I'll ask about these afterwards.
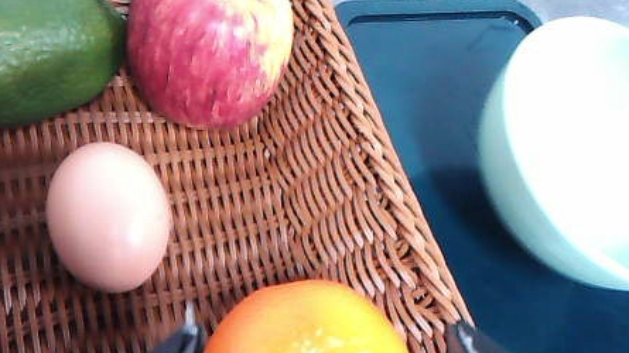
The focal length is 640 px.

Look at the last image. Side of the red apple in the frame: left.
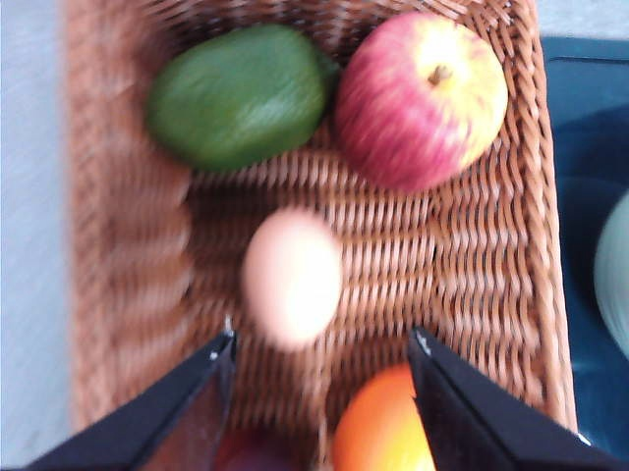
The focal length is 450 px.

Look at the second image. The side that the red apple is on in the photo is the right.
